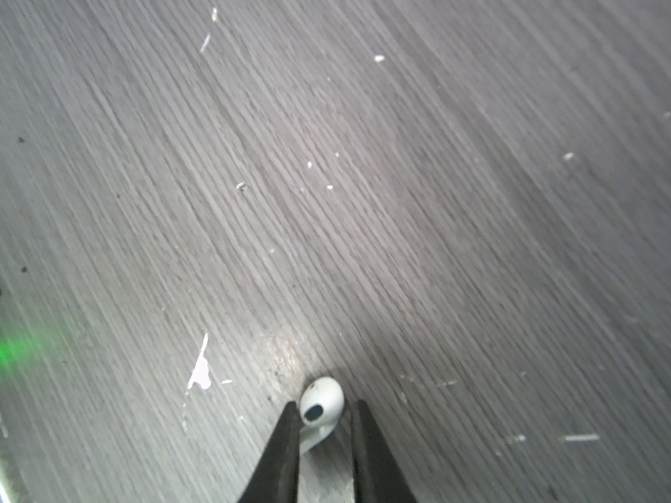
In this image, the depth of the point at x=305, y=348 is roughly 10.1 cm.
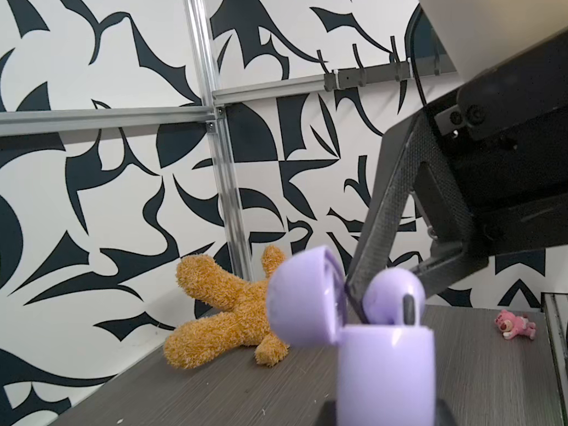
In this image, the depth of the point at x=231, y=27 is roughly 90.3 cm.
